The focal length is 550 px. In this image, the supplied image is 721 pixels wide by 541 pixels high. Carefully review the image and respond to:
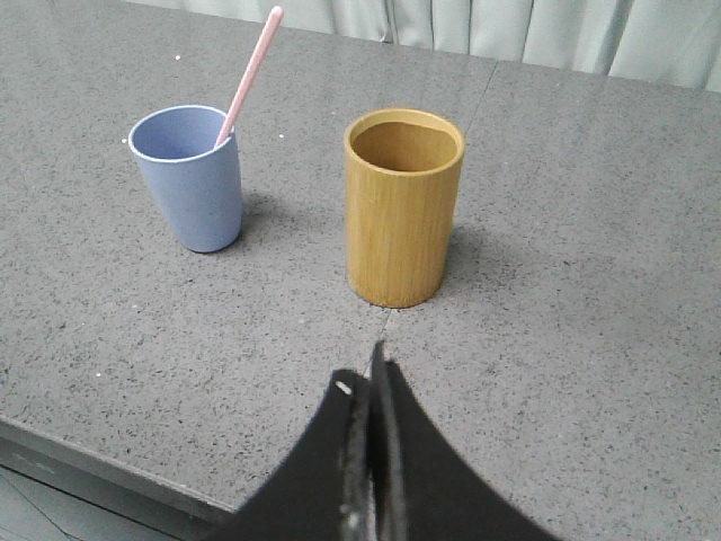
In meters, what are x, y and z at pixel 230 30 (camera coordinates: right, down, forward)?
(-0.184, -0.329, 0.811)

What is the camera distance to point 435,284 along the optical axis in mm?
437

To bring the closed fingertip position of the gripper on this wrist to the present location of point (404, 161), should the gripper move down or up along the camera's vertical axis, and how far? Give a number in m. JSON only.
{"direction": "up", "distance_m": 0.105}

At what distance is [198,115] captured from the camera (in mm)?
455

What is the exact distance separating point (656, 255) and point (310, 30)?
56.6cm

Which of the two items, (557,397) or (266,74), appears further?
(266,74)

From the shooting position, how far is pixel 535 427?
365 millimetres

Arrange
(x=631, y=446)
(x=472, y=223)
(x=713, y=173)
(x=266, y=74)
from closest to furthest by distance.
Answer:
(x=631, y=446), (x=472, y=223), (x=713, y=173), (x=266, y=74)

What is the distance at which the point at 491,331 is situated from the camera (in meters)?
0.42

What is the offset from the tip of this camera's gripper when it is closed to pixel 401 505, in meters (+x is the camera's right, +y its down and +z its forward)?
(0.002, -0.002, -0.049)

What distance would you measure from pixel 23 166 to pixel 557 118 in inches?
22.77

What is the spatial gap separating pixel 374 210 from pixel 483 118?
1.067 feet

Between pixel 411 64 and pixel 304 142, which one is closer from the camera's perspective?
pixel 304 142

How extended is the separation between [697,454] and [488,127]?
1.278ft

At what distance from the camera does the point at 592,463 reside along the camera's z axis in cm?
34.8

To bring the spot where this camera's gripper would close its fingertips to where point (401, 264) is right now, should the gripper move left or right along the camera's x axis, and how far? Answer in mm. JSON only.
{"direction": "right", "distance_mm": 29}

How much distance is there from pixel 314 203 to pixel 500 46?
0.38 metres

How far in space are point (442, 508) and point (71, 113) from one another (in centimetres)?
70.4

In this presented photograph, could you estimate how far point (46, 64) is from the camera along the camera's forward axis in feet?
2.42

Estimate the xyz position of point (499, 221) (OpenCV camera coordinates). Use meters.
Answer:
(0.131, -0.033, 0.511)

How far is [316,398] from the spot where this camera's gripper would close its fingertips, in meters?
0.27

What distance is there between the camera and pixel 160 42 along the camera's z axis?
78.5 cm

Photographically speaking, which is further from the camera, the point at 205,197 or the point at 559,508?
the point at 205,197

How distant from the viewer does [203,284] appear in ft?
1.50

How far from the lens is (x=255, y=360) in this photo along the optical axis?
0.40 m

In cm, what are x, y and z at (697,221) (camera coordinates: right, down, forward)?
(31.0, -3.3, 51.0)

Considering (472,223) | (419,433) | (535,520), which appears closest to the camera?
(419,433)
